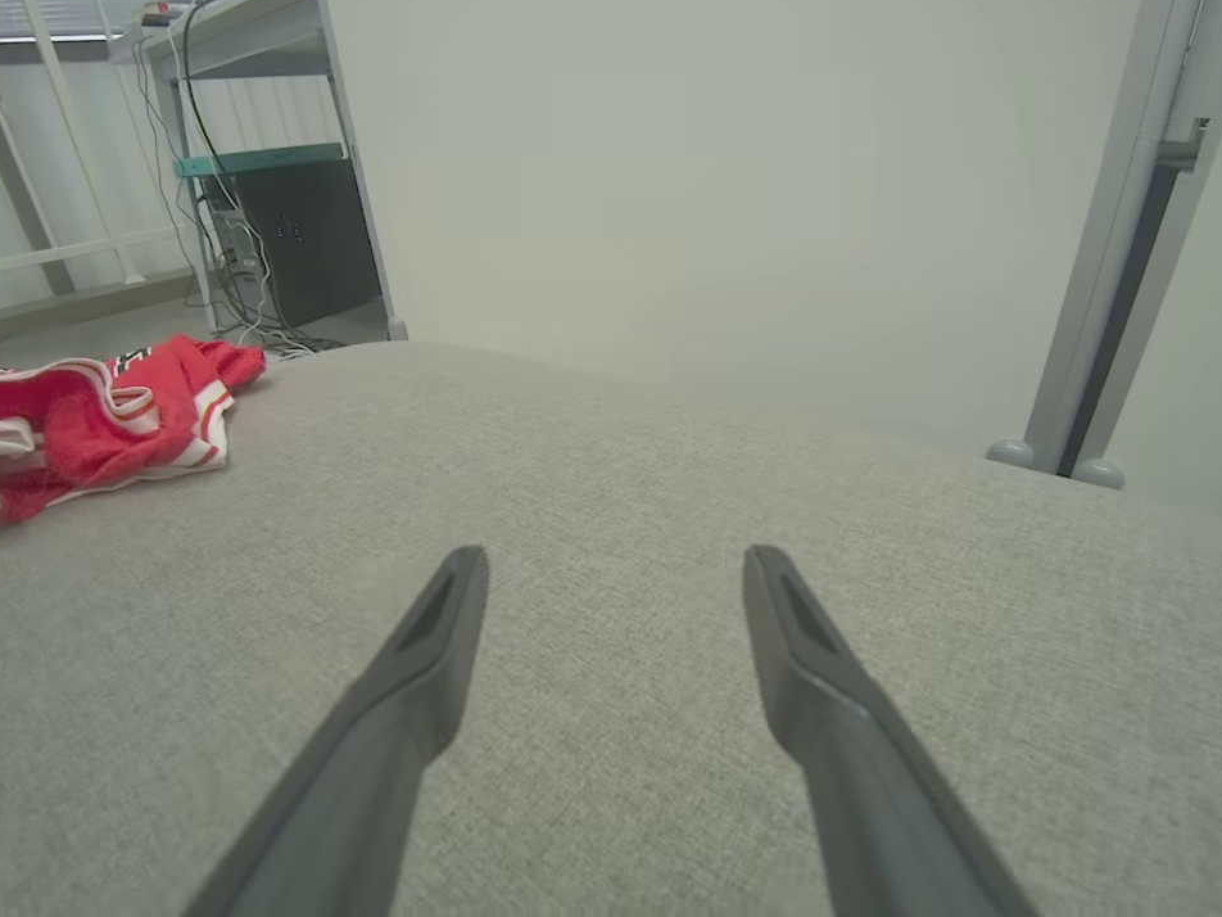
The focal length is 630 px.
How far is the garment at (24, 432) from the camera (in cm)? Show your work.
True span ≈ 6.6 cm
Edge pixels: (14, 371), (37, 511)
Span in pixels = √((37 - 14)² + (511 - 371)²) = 142 px
Distance = focal length × true span / span in pixels = 630 × 6.6 / 142 = 29.3 cm
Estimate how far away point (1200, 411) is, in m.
0.493
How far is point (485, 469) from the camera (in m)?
0.301
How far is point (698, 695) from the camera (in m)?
0.173
